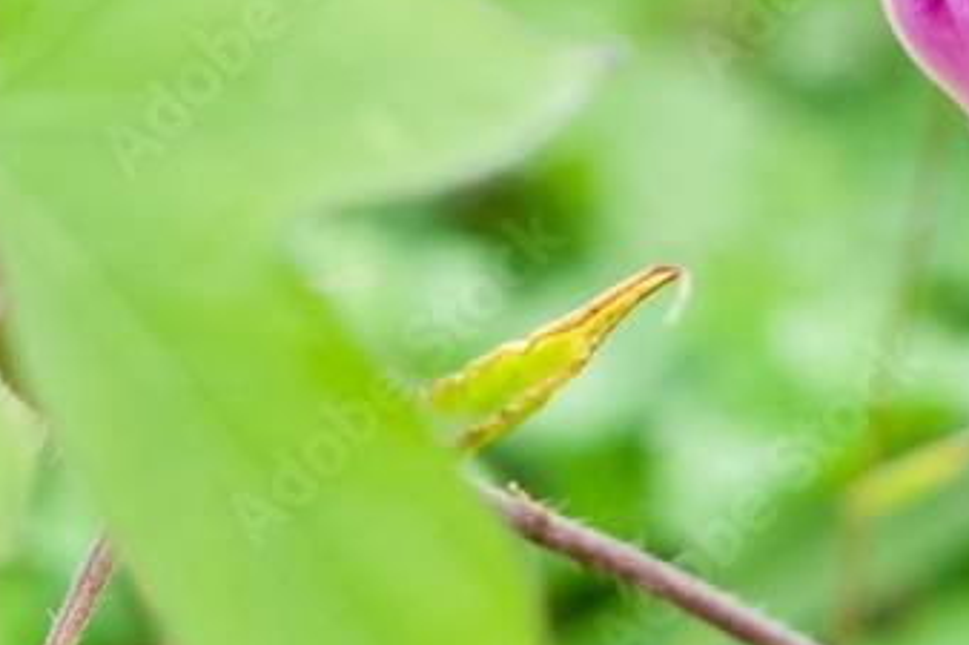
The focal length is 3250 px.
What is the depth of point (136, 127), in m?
0.156
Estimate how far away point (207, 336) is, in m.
0.150
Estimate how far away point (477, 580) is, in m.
0.144
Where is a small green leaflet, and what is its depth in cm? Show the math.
Location: (534, 365)
Edge pixels: (440, 428), (675, 268)
Span in the image = sqrt((675 - 440)^2 + (428 - 268)^2) = 284 px
True span: about 1.5 cm
Distance = focal length * true span / span in the image = 3250 * 1.5 / 284 = 17.2 cm
